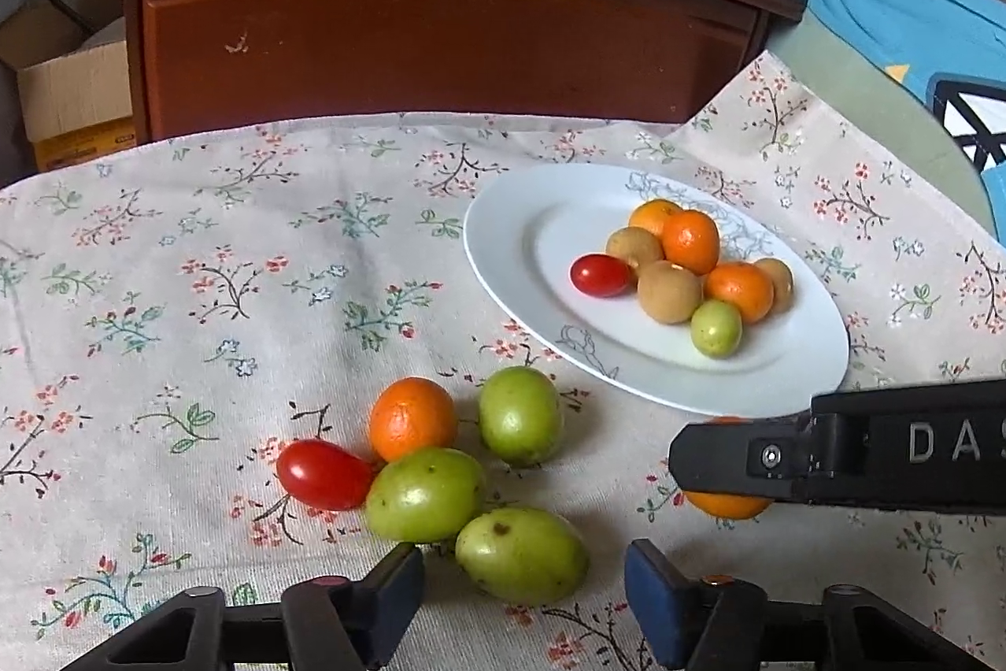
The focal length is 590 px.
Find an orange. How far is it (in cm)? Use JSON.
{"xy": [415, 413], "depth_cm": 17.7}
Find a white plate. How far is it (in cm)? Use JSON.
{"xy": [533, 222], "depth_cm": 29.6}
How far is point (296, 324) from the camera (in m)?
0.225
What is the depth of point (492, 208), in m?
0.287
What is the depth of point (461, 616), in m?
0.162
